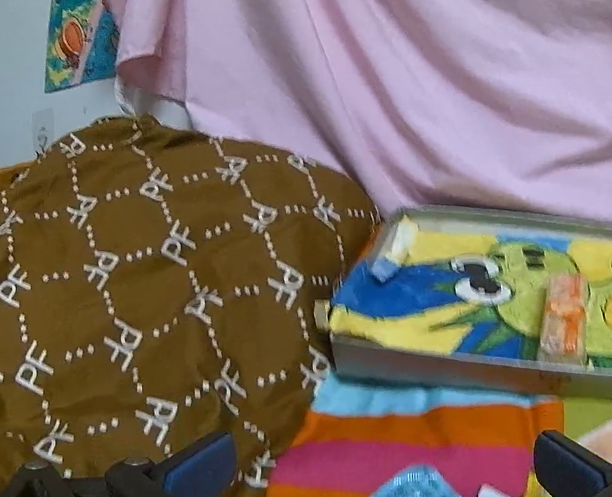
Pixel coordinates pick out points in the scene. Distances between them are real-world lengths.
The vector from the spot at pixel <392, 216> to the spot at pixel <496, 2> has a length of 0.315 m.
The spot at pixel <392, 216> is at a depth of 0.518 m.
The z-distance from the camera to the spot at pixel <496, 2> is 0.494 m.
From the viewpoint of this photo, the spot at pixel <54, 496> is 0.071 m away.
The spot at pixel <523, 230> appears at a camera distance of 0.495 m.
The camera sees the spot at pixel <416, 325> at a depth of 0.392 m.
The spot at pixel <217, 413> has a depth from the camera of 0.293 m.
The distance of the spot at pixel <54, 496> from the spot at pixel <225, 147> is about 0.435 m.
